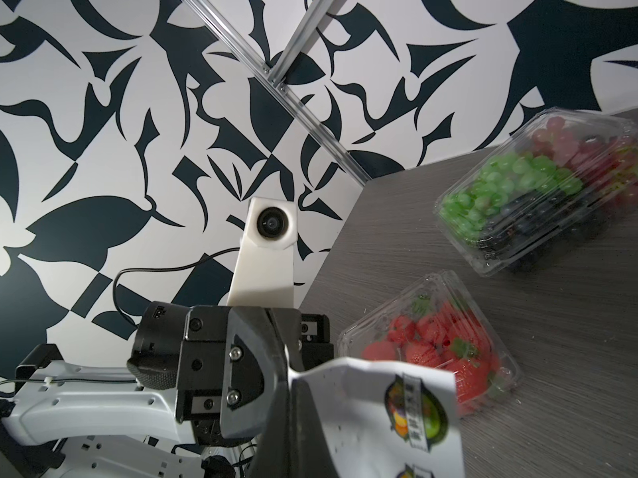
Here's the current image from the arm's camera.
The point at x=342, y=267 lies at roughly 0.709 m from the camera.
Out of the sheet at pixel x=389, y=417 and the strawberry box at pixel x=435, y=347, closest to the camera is the sheet.
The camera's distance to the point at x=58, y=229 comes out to 0.524 m.
